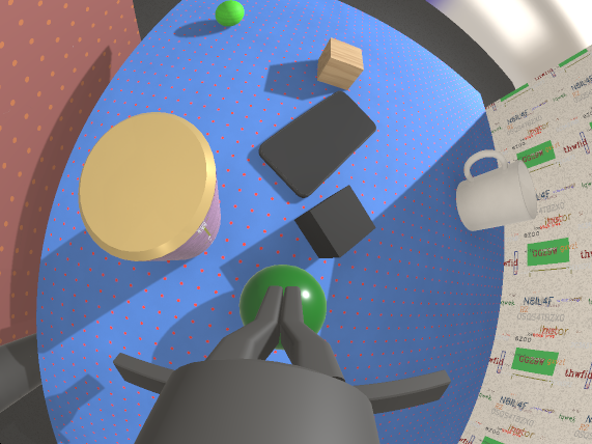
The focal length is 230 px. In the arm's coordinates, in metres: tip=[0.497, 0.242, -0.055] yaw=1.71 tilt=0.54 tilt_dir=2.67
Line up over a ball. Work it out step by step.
Ball: at (284, 278)
Spot straight below the gripper: (268, 287)
Error right in the image ≈ 0.011 m
Error up in the image ≈ 0.007 m
Image right, in the arm's axes = (cos(yaw), sin(yaw)) = (cos(1.71), sin(1.71)) = (-0.139, 0.990)
Image up, in the arm's axes = (-sin(yaw), cos(yaw)) = (-0.990, -0.139)
Move = error right * image right + error up * image up = 0.011 * (-0.139, 0.990) + 0.007 * (-0.990, -0.139) = (-0.008, 0.010) m
Target = tip + move = (0.497, 0.242) + (-0.008, 0.010) = (0.489, 0.252) m
Distance to move = sqrt((-0.008)^2 + 0.010^2) = 0.013 m
Lined up to begin with (within 0.02 m)? 0.013 < 0.02, so yes
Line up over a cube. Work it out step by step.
Cube: at (335, 224)
Spot straight below the gripper: (268, 287)
Error right in the image ≈ 0.055 m
Error up in the image ≈ 0.047 m
Image right, in the arm's axes = (cos(yaw), sin(yaw)) = (cos(1.71), sin(1.71)) = (-0.139, 0.990)
Image up, in the arm's axes = (-sin(yaw), cos(yaw)) = (-0.990, -0.139)
Move = error right * image right + error up * image up = 0.055 * (-0.139, 0.990) + 0.047 * (-0.990, -0.139) = (-0.054, 0.048) m
Target = tip + move = (0.497, 0.242) + (-0.054, 0.048) = (0.443, 0.290) m
Distance to move = sqrt((-0.054)^2 + 0.048^2) = 0.072 m
Lined up to begin with (within 0.02 m)? 0.072 >= 0.02, so no
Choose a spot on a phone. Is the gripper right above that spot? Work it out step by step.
Phone: at (317, 143)
Spot straight below the gripper: (268, 287)
Error right in the image ≈ 0.056 m
Error up in the image ≈ 0.135 m
Image right, in the arm's axes = (cos(yaw), sin(yaw)) = (cos(1.71), sin(1.71)) = (-0.139, 0.990)
Image up, in the arm's axes = (-sin(yaw), cos(yaw)) = (-0.990, -0.139)
Move = error right * image right + error up * image up = 0.056 * (-0.139, 0.990) + 0.135 * (-0.990, -0.139) = (-0.141, 0.037) m
Target = tip + move = (0.497, 0.242) + (-0.141, 0.037) = (0.356, 0.279) m
Distance to move = sqrt((-0.141)^2 + 0.037^2) = 0.146 m
Lined up (within 0.02 m)? 0.146 >= 0.02, so no
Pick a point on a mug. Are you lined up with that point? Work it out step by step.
Mug: at (496, 194)
Spot straight below the gripper: (268, 287)
Error right in the image ≈ 0.290 m
Error up in the image ≈ 0.091 m
Image right, in the arm's axes = (cos(yaw), sin(yaw)) = (cos(1.71), sin(1.71)) = (-0.139, 0.990)
Image up, in the arm's axes = (-sin(yaw), cos(yaw)) = (-0.990, -0.139)
Move = error right * image right + error up * image up = 0.290 * (-0.139, 0.990) + 0.091 * (-0.990, -0.139) = (-0.130, 0.274) m
Target = tip + move = (0.497, 0.242) + (-0.130, 0.274) = (0.367, 0.516) m
Distance to move = sqrt((-0.130)^2 + 0.274^2) = 0.303 m
Lined up (within 0.02 m)? 0.303 >= 0.02, so no
